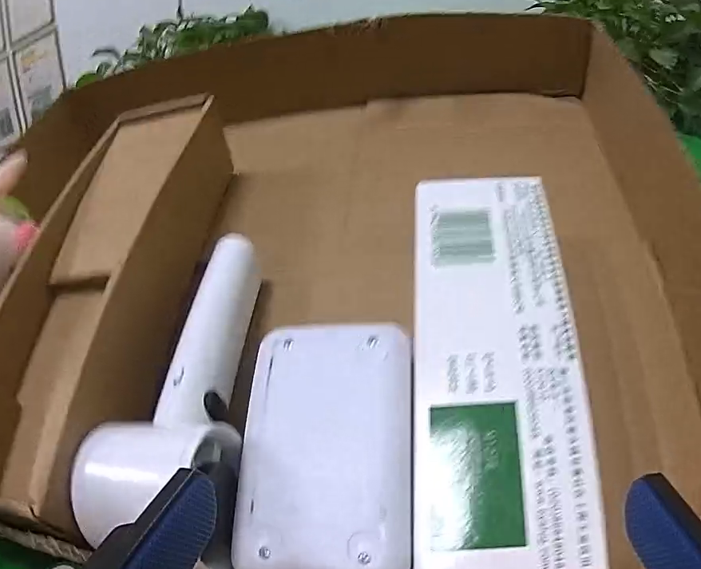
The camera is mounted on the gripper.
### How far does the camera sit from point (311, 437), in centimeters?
15.5cm from the camera.

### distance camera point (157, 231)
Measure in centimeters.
It's 22.3cm away.

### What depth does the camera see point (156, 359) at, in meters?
Somewhere near 0.212m.

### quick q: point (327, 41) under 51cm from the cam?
yep

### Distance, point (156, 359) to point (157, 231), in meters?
Just about 0.060m.

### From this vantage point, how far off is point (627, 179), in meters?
It's about 0.232m away.

